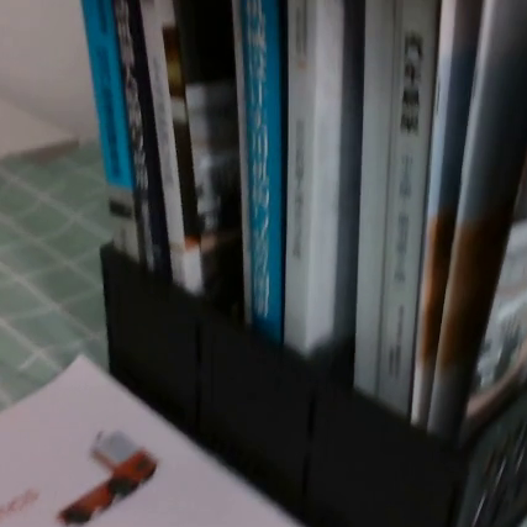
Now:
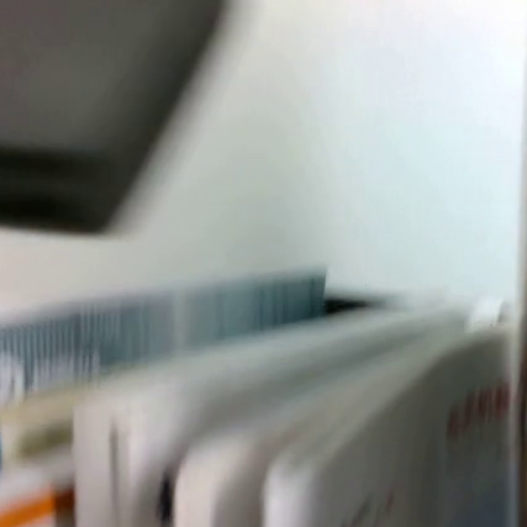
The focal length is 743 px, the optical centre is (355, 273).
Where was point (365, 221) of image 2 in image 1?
out of view
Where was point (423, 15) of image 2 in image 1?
out of view
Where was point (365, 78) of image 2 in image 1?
out of view
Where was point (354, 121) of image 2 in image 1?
out of view
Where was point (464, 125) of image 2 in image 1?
out of view
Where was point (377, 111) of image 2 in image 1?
out of view
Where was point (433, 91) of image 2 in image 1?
out of view
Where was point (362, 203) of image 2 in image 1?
out of view
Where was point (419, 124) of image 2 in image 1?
out of view
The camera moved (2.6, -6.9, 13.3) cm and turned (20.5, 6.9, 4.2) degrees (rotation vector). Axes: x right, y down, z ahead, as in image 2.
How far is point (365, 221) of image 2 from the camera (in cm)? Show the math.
In image 1: out of view, so can't triangulate
Depth by eye ~ 42.8 cm
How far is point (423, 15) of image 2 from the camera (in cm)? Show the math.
In image 1: out of view, so can't triangulate
Depth by eye ~ 41.1 cm
